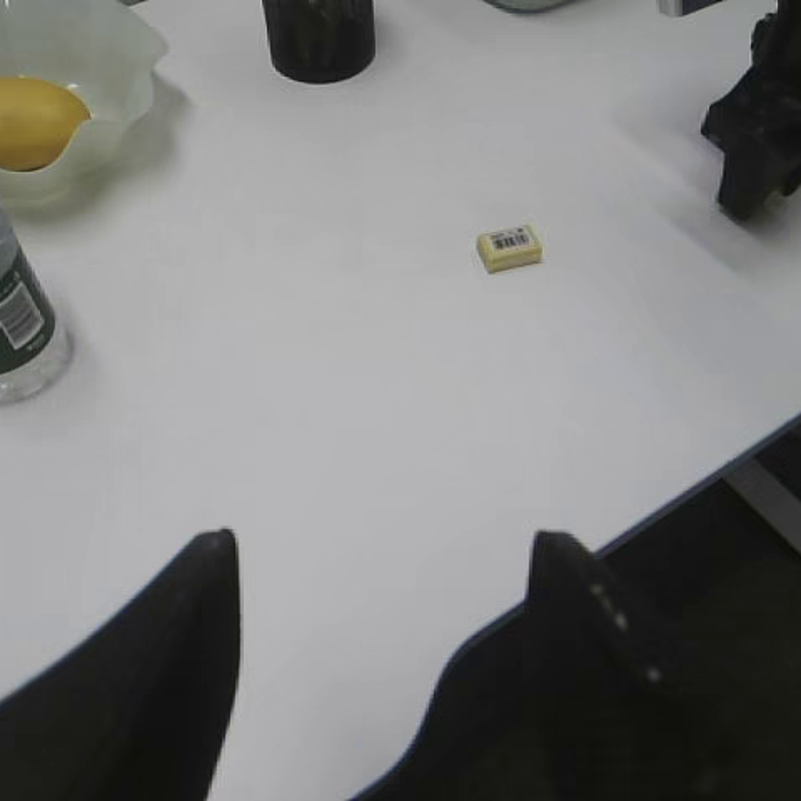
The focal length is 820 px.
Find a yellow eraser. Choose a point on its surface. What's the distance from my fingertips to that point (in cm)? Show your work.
Where the fingertips would meet: pixel (381, 610), depth ~ 12.0 cm
Yellow eraser: pixel (508, 249), depth ~ 46.7 cm
Ahead = object depth - fingertip depth = 46.7 - 12.0 = 34.7 cm
Right of the fingertips ~ 8.0 cm
Down from the fingertips ~ -10.3 cm
Distance = sqrt(ahead**2 + right**2 + down**2) = sqrt(34.7**2 + 8.0**2 + (-10.3)**2) = 37.1 cm
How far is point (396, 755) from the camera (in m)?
0.318
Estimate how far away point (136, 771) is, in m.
0.075
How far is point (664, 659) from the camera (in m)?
0.083
